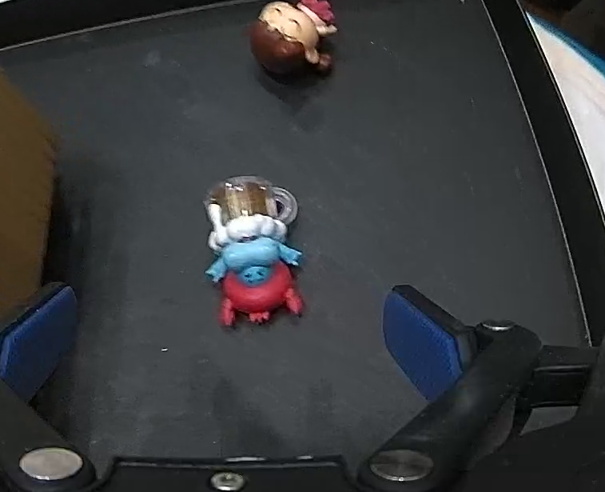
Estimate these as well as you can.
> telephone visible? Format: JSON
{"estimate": false}
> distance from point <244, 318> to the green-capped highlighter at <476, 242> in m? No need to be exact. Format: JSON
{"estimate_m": null}
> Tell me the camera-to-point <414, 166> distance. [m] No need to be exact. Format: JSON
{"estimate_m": 0.26}
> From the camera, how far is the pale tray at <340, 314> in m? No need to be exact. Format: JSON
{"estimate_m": null}
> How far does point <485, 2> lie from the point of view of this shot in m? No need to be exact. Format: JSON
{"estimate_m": 0.29}
